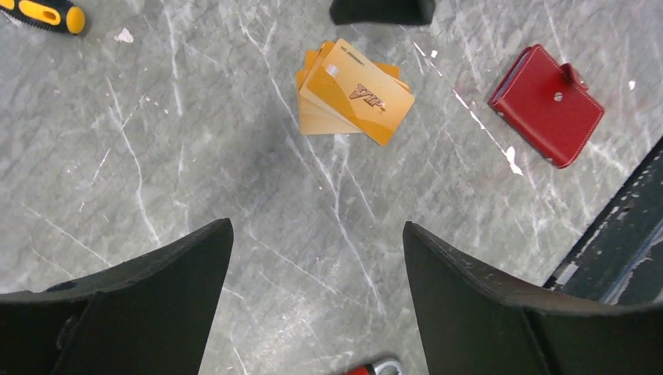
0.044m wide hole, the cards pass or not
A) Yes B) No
B
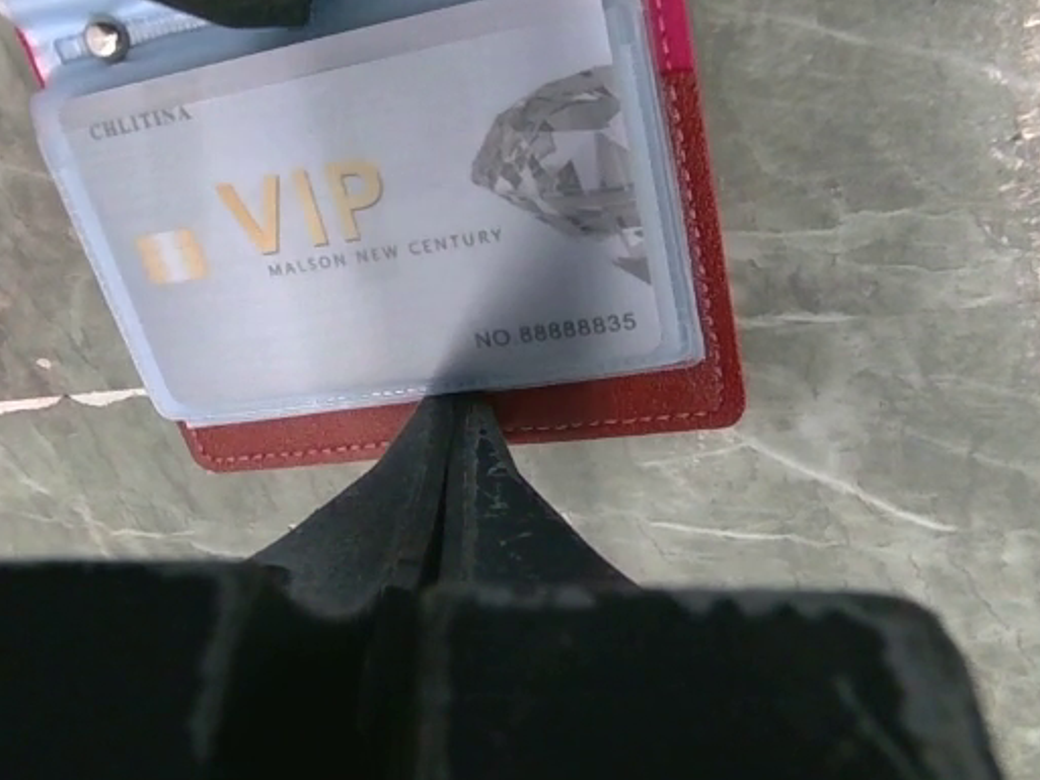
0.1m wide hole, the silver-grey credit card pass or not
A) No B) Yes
B
